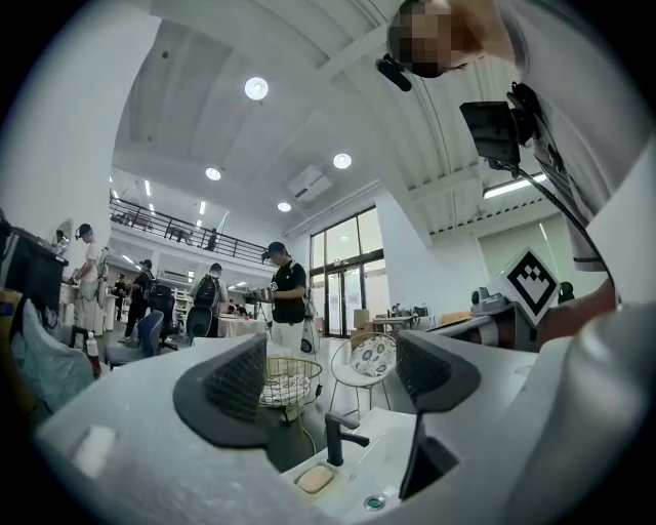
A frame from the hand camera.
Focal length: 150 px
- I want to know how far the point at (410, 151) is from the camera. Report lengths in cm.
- 148.8 cm
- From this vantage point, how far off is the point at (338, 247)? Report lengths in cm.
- 594.0 cm
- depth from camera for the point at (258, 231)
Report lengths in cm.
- 667.5 cm
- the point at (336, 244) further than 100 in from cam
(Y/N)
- Y
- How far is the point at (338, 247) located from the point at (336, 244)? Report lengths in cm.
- 18.3 cm
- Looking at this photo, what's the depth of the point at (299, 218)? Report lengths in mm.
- 7179 mm
